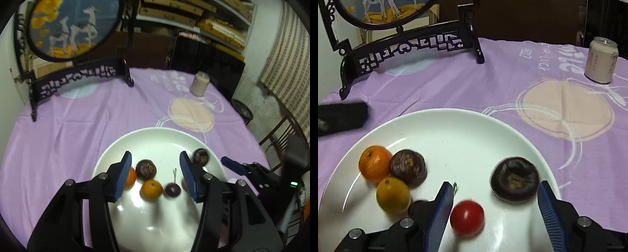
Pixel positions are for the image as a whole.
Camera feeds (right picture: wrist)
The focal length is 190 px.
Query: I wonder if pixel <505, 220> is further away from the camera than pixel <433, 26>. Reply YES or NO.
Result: NO.
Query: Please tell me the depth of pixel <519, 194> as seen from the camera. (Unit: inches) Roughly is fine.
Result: 6 inches or so.
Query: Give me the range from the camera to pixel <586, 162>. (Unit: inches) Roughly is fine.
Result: It's roughly 8 inches from the lens.
